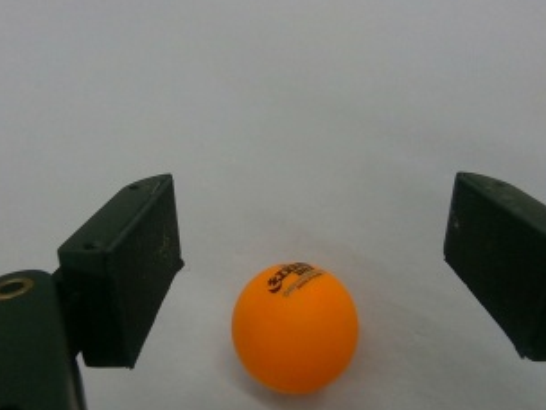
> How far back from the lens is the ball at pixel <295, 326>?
0.115 meters
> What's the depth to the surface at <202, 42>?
0.231 meters
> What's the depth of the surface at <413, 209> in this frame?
0.160 meters
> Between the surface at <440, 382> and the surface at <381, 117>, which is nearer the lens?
the surface at <440, 382>
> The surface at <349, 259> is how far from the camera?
0.153 meters
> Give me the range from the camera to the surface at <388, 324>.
0.140 meters
